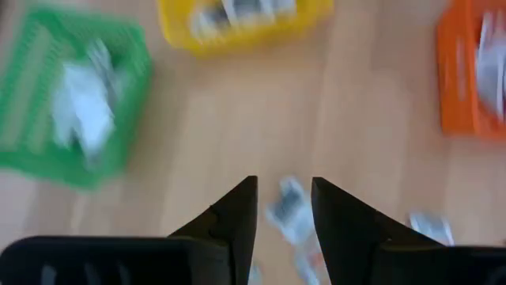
The answer for where the orange bin at (468, 119) is vertically in the image relative to the yellow bin at (297, 22) is down.
Best lateral move for the gripper to clear the orange bin at (468, 119): left.
Left/right direction to push the orange bin at (468, 119) to the yellow bin at (297, 22): left.
